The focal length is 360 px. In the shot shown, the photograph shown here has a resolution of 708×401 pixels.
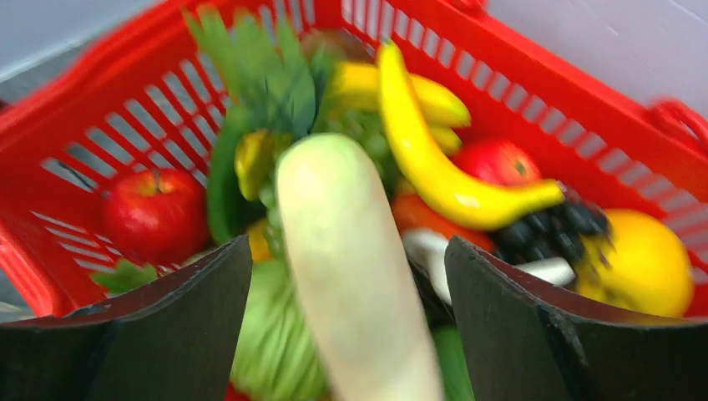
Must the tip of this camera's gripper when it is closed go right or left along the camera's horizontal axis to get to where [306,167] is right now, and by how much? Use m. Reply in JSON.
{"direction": "left", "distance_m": 0.023}

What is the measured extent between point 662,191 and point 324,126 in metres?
0.24

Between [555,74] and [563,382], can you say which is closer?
[563,382]

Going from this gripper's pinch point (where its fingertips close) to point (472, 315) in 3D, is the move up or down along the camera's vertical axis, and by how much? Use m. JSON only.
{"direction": "down", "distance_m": 0.019}

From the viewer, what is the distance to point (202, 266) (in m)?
0.11

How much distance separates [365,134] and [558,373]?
8.91 inches

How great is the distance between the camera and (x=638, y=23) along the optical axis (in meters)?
0.29

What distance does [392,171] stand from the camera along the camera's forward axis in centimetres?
28.1

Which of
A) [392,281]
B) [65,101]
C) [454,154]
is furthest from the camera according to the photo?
[454,154]

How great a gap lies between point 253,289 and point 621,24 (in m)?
0.36

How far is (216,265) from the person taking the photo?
0.11 m

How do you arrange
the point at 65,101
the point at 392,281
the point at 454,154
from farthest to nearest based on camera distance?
the point at 454,154 > the point at 65,101 > the point at 392,281

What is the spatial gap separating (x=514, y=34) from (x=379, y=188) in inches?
5.93

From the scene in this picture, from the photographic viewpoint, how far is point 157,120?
10.75 inches

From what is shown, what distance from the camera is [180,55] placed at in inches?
10.17

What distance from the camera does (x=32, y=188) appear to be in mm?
229

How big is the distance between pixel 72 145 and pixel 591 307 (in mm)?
299

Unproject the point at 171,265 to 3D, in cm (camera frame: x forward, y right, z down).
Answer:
(26.8, -13.5, 4.7)

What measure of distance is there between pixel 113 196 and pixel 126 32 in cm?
11.4

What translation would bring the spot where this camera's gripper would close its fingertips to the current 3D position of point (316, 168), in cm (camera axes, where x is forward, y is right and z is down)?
(4.9, -1.8, -3.5)

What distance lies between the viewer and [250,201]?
11.13 inches

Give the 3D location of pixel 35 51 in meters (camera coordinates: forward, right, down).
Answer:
(0.593, -0.524, -0.249)

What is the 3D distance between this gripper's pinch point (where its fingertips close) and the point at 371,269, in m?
0.05

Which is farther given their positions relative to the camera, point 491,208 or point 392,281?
point 491,208

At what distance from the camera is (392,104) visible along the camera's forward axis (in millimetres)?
266

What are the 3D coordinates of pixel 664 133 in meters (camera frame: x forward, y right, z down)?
(0.220, 0.192, -0.042)

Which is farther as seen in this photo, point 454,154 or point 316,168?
point 454,154
